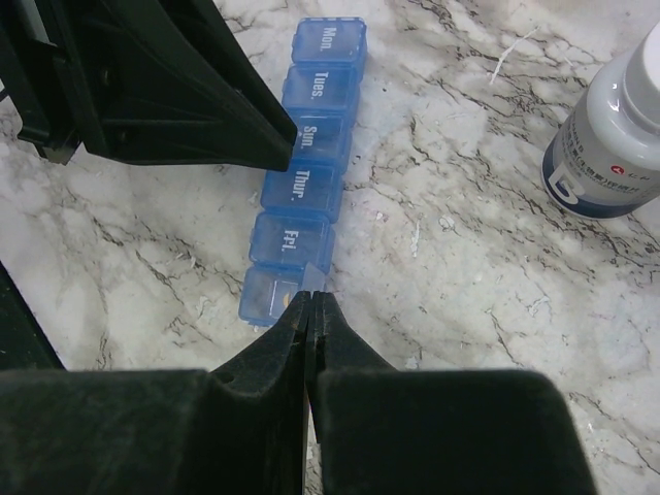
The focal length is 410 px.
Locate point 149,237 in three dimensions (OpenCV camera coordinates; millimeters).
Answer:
(-110, -7, 243)

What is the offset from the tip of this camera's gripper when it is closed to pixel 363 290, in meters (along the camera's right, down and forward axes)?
(0.023, 0.003, 0.061)

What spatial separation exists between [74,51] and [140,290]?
141 mm

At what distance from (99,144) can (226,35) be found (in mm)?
69

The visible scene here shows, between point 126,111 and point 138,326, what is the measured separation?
0.125m

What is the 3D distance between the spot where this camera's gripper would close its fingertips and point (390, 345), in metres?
0.070

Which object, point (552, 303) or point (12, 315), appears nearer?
point (552, 303)

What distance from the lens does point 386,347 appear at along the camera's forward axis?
202 mm

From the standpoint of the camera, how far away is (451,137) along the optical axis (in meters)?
0.219

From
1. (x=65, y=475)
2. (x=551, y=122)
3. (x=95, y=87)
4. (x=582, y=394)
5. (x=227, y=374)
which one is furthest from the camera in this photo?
(x=551, y=122)

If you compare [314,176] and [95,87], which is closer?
[95,87]

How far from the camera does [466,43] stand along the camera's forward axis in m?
0.229

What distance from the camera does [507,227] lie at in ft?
0.665

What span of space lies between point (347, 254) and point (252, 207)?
62mm

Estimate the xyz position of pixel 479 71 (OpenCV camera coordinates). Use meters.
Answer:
(0.082, -0.099, 0.224)

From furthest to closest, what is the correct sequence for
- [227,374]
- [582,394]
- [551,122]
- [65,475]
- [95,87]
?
[551,122] → [582,394] → [95,87] → [227,374] → [65,475]

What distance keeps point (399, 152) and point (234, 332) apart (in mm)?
133

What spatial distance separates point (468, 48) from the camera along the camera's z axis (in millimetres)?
228

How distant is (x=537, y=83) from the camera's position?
0.708 feet

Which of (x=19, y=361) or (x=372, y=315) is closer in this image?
(x=372, y=315)

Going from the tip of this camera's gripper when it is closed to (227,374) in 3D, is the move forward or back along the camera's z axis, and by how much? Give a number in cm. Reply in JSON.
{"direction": "back", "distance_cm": 7.4}

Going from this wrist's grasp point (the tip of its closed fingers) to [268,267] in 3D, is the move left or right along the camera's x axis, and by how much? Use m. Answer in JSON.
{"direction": "left", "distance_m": 0.025}

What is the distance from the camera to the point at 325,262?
0.201m

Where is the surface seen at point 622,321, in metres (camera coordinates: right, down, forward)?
(0.133, 0.033, 0.183)

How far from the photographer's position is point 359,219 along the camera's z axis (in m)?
0.219

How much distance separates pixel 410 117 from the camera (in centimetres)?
22.6

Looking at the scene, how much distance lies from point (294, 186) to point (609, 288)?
0.518ft
